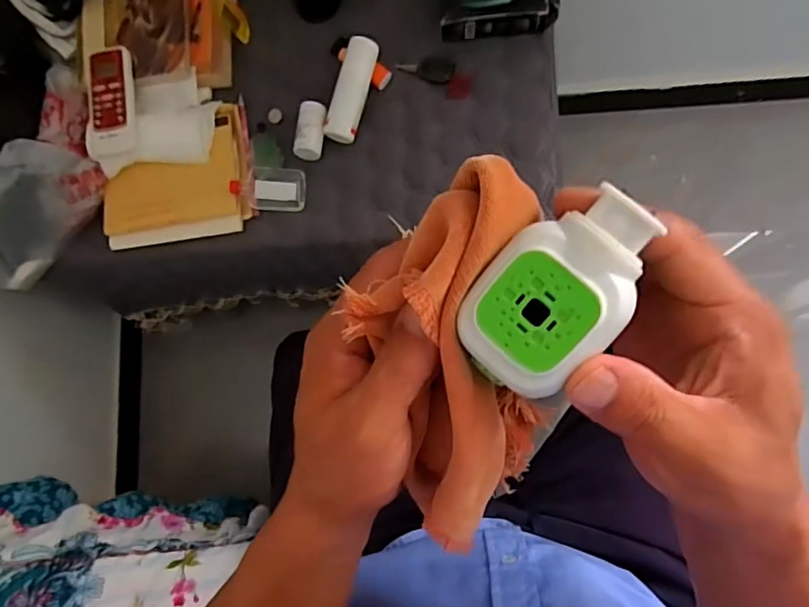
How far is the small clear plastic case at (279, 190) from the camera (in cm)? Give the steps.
Opposite edges: (253, 190), (305, 190)
Physical span parallel to the image plane ≈ 6.4 cm
Apparent span = 305 - 253 = 52 px
Focal length ≈ 560 px
Distance = focal length · physical span / apparent span = 560 · 6.4 / 52 = 68.9 cm
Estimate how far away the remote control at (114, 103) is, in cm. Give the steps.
Opposite edges: (111, 47), (111, 155)
Physical span parallel to the image plane ≈ 13.2 cm
Apparent span = 155 - 47 = 108 px
Distance = focal length · physical span / apparent span = 560 · 13.2 / 108 = 68.4 cm
